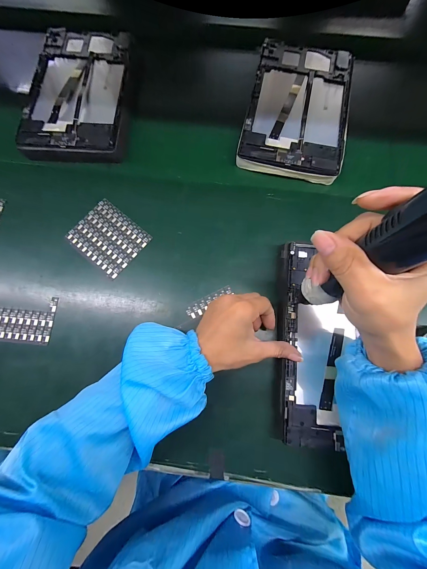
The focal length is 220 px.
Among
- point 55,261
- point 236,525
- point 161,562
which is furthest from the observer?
point 55,261

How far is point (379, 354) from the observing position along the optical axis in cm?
19.1

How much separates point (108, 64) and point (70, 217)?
282mm

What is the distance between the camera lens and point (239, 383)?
0.291 meters

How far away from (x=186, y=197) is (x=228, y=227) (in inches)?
3.11

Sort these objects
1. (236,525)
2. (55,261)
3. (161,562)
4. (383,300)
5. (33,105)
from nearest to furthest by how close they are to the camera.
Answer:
(383,300) < (161,562) < (236,525) < (55,261) < (33,105)

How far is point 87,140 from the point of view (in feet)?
1.121

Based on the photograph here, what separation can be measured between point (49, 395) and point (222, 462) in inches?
9.38

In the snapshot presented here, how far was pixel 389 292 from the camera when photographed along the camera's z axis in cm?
14.9

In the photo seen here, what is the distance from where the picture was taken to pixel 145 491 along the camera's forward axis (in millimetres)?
355

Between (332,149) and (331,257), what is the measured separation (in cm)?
27.0

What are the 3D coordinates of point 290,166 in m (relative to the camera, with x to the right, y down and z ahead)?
(0.115, -0.176, 0.334)

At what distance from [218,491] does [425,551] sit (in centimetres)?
23.9

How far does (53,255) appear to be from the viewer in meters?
0.322

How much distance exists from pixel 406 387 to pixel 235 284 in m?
0.210

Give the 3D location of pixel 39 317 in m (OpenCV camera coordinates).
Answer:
(-0.235, 0.045, 0.303)

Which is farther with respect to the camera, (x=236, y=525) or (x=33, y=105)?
(x=33, y=105)

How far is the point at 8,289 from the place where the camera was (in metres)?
0.309

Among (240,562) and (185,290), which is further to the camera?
(185,290)

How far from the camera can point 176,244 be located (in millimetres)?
325

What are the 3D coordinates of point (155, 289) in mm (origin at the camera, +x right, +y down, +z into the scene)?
(-80, 7, 312)

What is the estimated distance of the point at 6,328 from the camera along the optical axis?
0.980 feet

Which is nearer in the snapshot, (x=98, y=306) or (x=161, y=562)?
(x=161, y=562)
